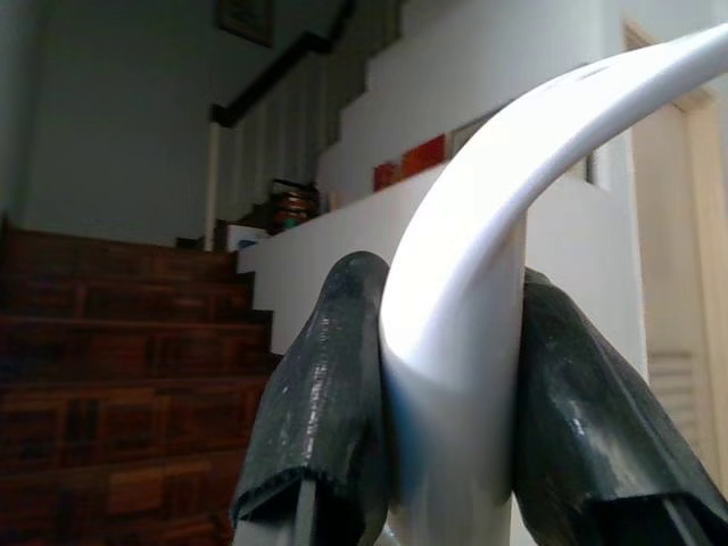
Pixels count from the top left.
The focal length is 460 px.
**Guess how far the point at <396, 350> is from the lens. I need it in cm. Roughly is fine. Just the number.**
6

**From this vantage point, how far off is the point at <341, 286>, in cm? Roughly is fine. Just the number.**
7

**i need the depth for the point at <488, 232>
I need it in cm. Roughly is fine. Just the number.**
6

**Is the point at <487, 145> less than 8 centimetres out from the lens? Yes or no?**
Yes.

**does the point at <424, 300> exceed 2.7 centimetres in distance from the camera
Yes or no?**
Yes.

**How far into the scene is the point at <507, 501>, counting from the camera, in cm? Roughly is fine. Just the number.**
7

